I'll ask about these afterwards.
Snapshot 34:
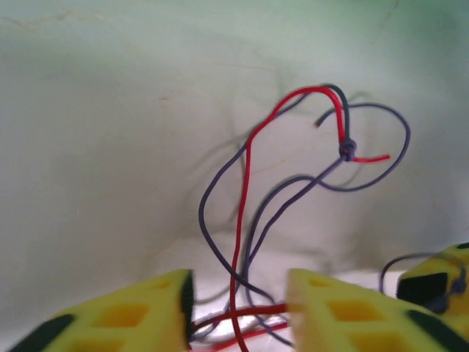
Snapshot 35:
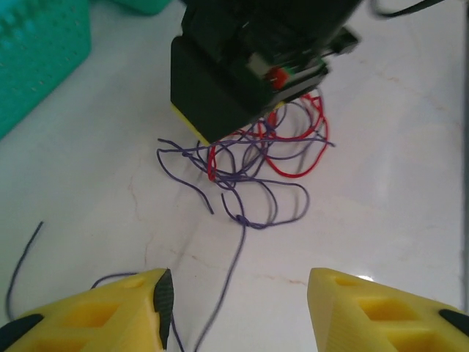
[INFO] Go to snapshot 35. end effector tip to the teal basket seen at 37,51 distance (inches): 9.1
